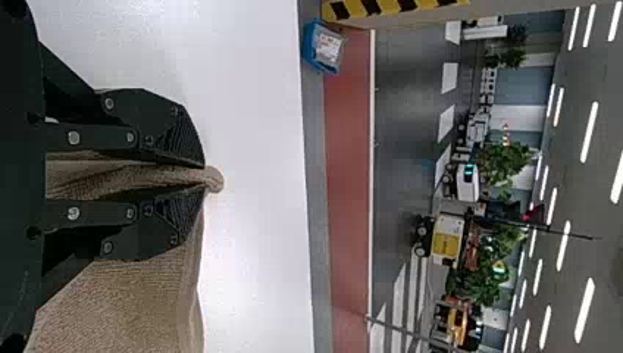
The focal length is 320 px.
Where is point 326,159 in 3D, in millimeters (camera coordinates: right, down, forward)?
(107, -110, 2249)

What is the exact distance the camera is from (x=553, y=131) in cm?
1047.4

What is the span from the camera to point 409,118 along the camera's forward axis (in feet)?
13.534

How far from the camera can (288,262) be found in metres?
0.358

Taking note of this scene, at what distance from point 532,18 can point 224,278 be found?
1470.6 cm

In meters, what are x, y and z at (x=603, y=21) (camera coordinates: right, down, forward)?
(6.296, -3.323, 6.833)

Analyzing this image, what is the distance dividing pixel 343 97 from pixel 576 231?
681.7 cm

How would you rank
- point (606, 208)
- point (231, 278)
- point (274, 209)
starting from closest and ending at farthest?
point (231, 278) → point (274, 209) → point (606, 208)

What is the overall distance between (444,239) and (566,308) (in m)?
3.817

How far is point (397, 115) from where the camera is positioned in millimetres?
3639

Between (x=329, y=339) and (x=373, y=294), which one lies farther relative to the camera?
(x=373, y=294)

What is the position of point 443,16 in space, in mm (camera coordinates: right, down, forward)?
(817, -984, 1964)

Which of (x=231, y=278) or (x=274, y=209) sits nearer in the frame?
(x=231, y=278)

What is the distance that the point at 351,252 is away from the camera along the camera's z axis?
114.16 inches

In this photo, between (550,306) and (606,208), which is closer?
(606,208)

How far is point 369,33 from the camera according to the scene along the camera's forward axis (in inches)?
104.37

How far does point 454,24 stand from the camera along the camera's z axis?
20.772 feet

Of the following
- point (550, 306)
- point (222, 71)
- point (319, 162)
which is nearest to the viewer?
point (222, 71)

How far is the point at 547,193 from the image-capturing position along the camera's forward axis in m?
9.880

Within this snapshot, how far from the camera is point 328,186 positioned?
7.591ft

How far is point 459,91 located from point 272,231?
8.735 m

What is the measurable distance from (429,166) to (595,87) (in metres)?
4.274

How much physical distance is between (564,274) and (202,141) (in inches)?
349.61
